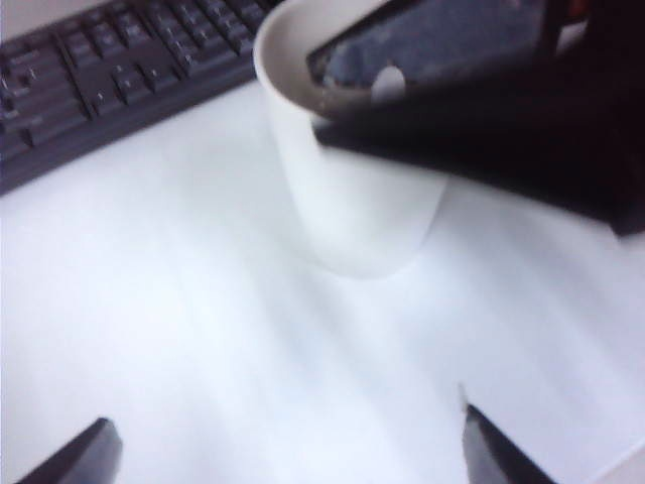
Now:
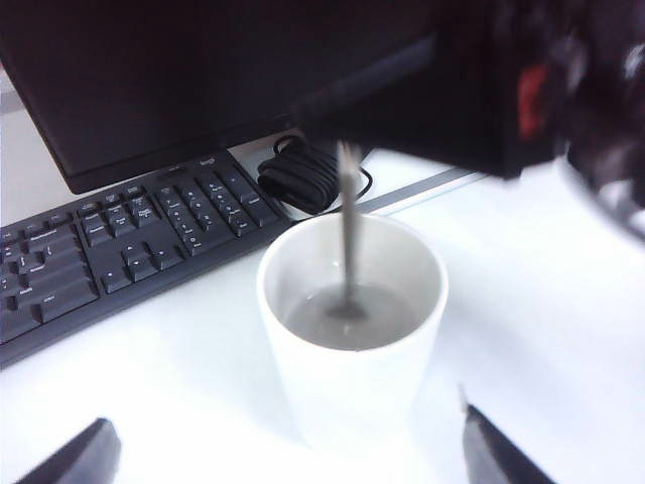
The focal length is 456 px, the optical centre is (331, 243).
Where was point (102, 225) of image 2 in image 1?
[87, 45]
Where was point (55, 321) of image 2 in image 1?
[47, 144]
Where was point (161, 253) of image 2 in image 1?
[155, 73]
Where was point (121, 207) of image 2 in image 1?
[107, 25]
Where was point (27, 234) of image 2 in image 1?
[7, 57]
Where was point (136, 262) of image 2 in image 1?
[128, 83]
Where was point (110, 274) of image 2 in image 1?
[100, 97]
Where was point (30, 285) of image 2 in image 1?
[15, 108]
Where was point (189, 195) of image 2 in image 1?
[182, 9]
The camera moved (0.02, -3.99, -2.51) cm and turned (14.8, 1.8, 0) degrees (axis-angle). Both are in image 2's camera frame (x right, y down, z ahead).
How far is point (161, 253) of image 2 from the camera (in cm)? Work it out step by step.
In image 1: (155, 73)
Lens distortion: small
Without the rotation = (155, 73) rotated by (-14.8, -1.8, 0) degrees = (149, 197)
Parallax in y = 197 − 253 = -56 px
Pixels from centre = 197 − 243 = -46 px
Depth = (focal length × move down − pixels from centre × move ahead) / parallax = (456 × (-3.99) − (-46) × (-2.51)) / (-56) = (-1819.44 − 115.46) / (-56) = -1934.9 / (-56) = 34.6 cm
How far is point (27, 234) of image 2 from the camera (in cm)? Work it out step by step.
In image 1: (7, 57)
Lens distortion: small
Without the rotation = (7, 57) rotated by (-14.8, -1.8, 0) degrees = (8, 181)
Parallax in y = 181 − 234 = -53 px
Pixels from centre = 181 − 243 = -62 px
Depth = (focal length × move down − pixels from centre × move ahead) / parallax = (456 × (-3.99) − (-62) × (-2.51)) / (-53) = (-1819.44 − 155.62) / (-53) = -1975.06 / (-53) = 37.3 cm
